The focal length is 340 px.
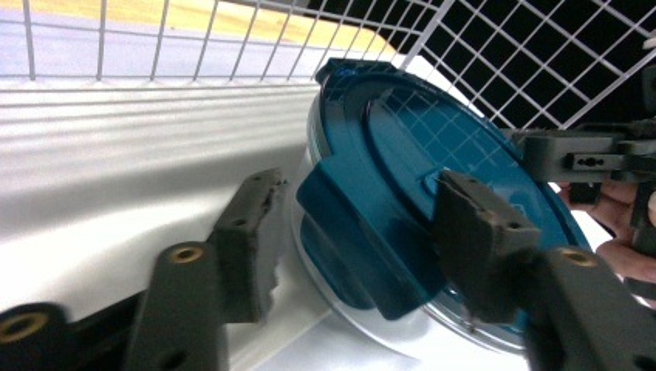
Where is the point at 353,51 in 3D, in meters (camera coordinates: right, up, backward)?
(0.030, 0.161, -0.403)

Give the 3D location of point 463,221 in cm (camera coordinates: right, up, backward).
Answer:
(3.4, -0.9, -8.4)

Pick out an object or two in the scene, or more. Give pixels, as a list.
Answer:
- lid (433, 178)

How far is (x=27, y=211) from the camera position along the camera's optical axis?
118mm

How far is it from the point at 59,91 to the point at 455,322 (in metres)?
0.192

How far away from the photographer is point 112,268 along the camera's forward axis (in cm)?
12.0

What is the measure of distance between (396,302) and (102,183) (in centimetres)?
12.6

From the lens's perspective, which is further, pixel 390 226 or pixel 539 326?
pixel 390 226

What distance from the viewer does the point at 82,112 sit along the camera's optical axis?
0.155 metres

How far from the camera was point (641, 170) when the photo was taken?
168 millimetres

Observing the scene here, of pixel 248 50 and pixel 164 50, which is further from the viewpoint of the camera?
pixel 248 50

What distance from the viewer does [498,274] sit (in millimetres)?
74

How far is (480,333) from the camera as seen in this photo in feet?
0.322

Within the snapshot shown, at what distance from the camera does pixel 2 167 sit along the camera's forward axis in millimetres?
123

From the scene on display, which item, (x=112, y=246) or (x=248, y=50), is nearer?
(x=112, y=246)

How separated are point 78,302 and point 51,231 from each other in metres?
0.029

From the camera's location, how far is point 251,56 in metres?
0.267

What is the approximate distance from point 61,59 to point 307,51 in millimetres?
204
